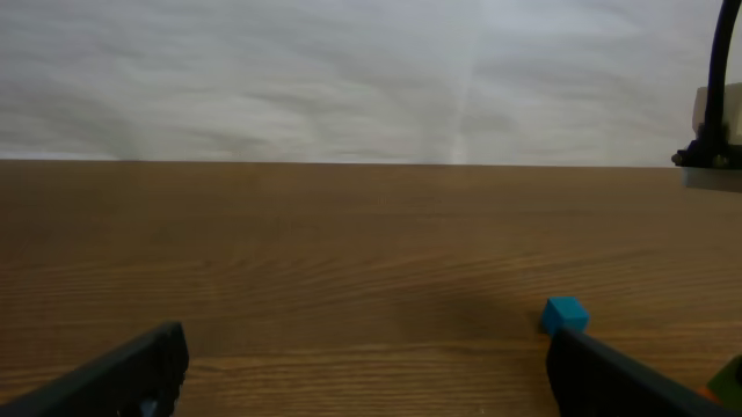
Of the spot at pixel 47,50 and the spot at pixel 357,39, the spot at pixel 357,39 is higher.
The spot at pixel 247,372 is 0 in above the work surface.
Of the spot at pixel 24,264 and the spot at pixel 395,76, the spot at pixel 24,264 is lower.
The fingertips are 7 in off the work surface.
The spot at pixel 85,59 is 6 in above the work surface.
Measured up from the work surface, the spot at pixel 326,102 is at 4 in.
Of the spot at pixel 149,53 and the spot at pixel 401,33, the spot at pixel 149,53 is lower.
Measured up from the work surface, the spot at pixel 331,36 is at 8 in.
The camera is 10 in above the work surface.
